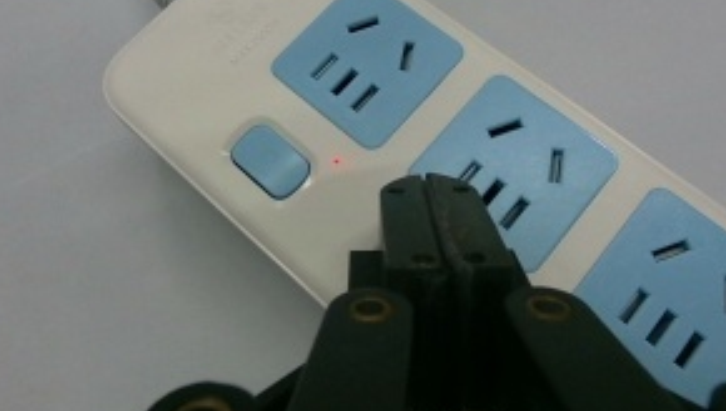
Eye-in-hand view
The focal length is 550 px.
camera to the strip at (214,43) distance pls
No need to be exact. Reply in plain English.
13 centimetres from the camera.

How far does the strip at (214,43) sit from the blue switch at (271,159)? No need to be exact. Reply in plain English.
Approximately 3 centimetres.

Determine whether pixel (459,78) is located at a distance greater than 7 centimetres from the camera.
yes

How far into the scene is the blue switch at (271,159), counting from the camera? No need to be exact. Reply in plain English.
Depth: 12 centimetres.

